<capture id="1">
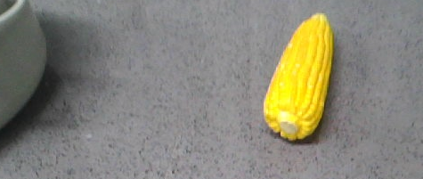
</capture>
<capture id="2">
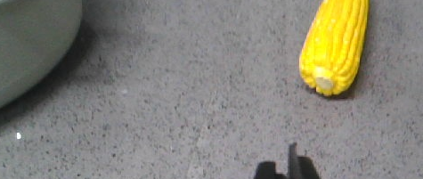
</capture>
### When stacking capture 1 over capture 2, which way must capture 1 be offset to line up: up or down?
Up.

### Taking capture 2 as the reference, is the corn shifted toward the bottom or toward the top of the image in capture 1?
Toward the bottom.

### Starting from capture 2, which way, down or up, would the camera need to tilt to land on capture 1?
Up.

